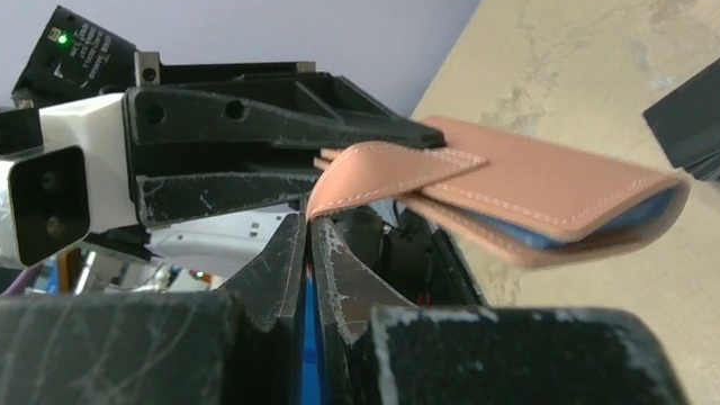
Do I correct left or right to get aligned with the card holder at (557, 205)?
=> right
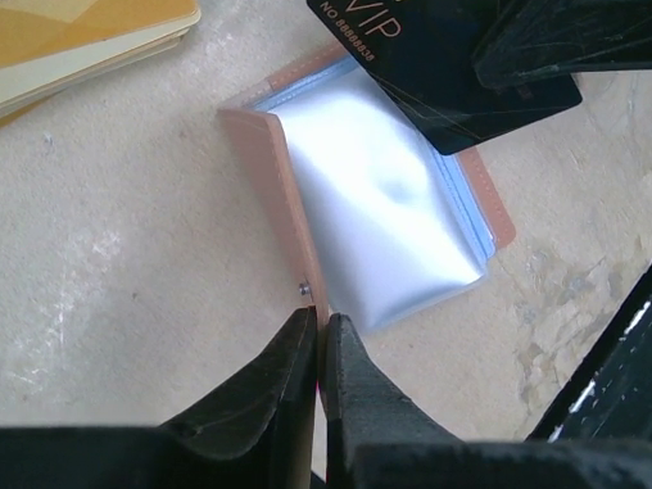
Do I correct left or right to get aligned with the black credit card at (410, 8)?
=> right
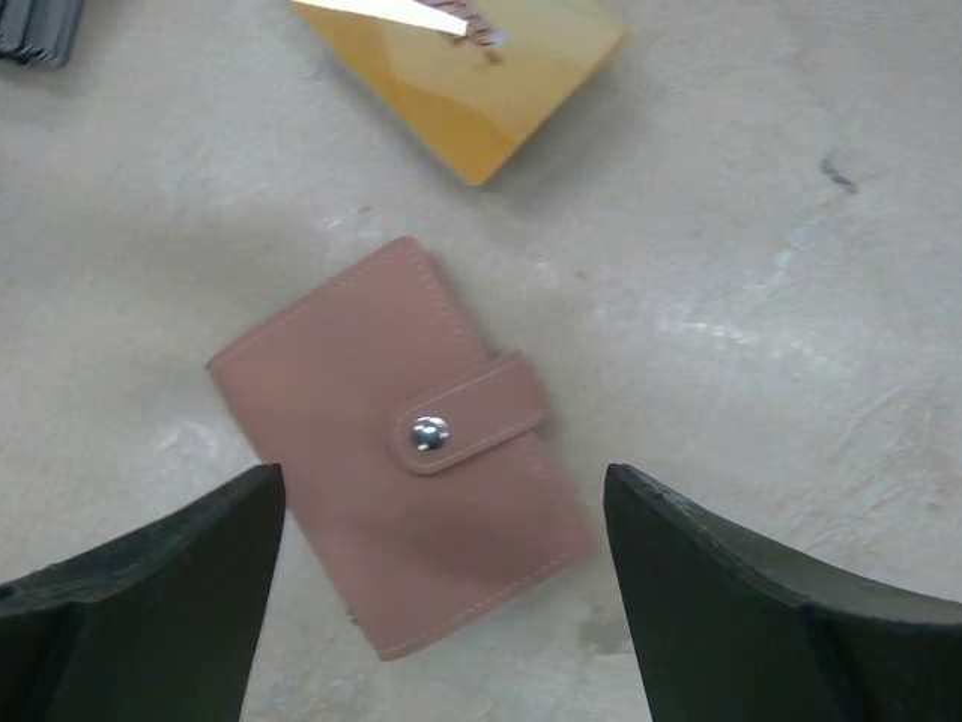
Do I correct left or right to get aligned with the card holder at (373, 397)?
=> left
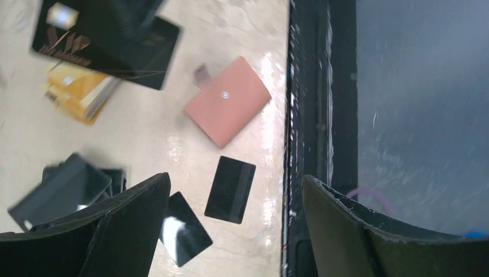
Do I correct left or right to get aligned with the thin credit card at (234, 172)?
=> left
